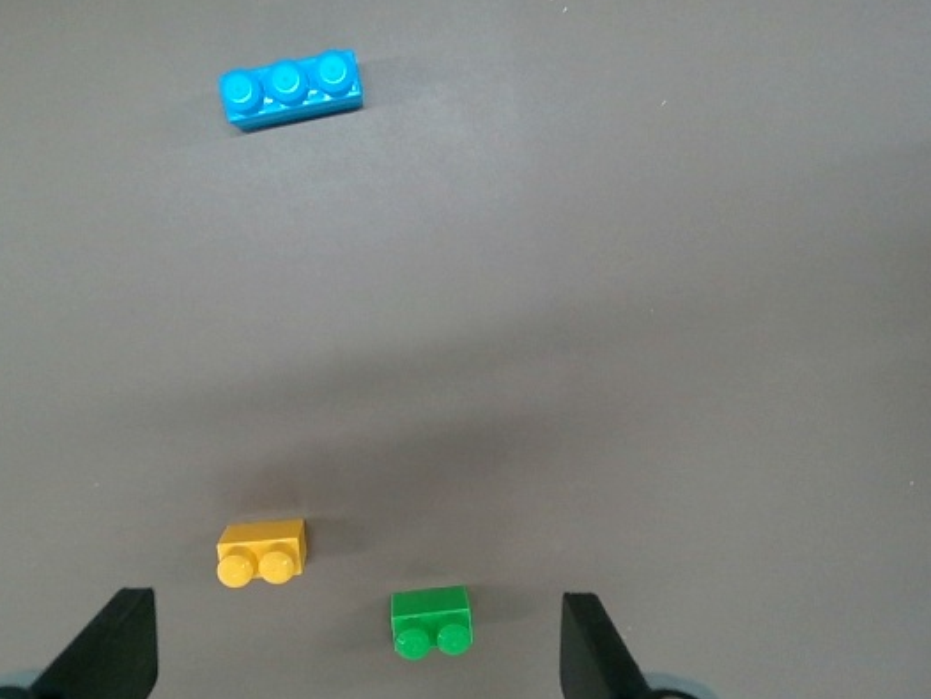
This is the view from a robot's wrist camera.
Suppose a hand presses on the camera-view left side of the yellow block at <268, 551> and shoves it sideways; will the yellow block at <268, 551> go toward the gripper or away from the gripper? toward the gripper
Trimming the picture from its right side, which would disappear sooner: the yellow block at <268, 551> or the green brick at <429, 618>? the green brick
